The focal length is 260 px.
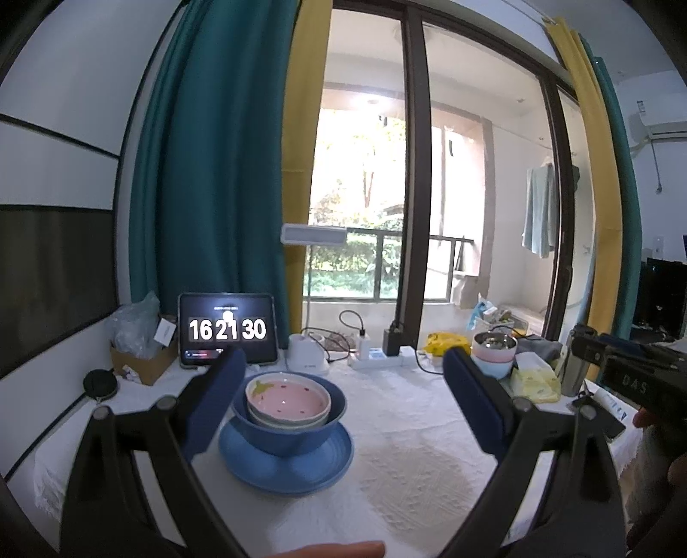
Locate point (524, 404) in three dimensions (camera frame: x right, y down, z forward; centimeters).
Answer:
(6.2, 4.4, 6.6)

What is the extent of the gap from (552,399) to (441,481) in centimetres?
36.0

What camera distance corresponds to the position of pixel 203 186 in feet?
1.84

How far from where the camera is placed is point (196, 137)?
0.52m

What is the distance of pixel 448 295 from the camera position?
8.214 ft

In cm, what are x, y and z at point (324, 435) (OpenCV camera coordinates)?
(-2.2, 20.1, 29.1)

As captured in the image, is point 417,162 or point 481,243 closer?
point 417,162

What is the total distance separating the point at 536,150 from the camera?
6.593ft

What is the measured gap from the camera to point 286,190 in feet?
1.98

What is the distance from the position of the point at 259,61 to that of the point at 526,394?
3.403 ft

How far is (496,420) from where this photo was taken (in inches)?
2.60

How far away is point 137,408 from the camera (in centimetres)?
33.6

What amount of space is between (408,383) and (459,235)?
86.78 inches

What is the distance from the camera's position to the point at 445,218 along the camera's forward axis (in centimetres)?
239.3

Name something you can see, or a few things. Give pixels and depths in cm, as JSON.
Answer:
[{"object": "blue bowl", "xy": [284, 436], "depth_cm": 26.3}, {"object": "blue plate", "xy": [286, 470], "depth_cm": 28.7}, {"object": "pink strawberry bowl", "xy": [286, 397], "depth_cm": 37.5}]

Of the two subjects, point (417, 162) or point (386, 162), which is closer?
point (417, 162)

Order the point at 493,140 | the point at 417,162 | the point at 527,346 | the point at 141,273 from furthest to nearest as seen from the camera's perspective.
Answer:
the point at 493,140
the point at 417,162
the point at 527,346
the point at 141,273

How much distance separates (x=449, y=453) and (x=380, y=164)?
1506 millimetres
